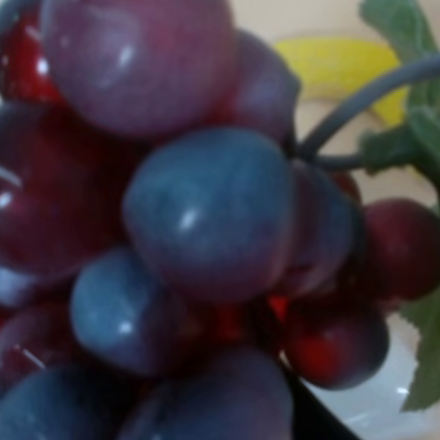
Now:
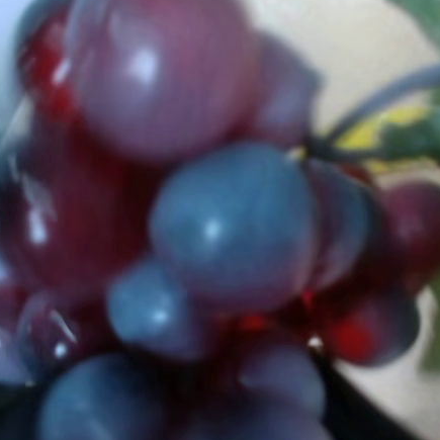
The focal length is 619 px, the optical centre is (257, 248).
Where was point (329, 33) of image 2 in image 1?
out of view
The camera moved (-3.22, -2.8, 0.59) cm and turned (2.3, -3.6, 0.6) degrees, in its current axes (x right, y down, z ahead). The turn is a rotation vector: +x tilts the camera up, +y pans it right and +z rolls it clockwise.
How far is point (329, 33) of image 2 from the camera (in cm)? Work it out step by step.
Same point in image 1: out of view, so can't triangulate
Depth ~ 40.5 cm
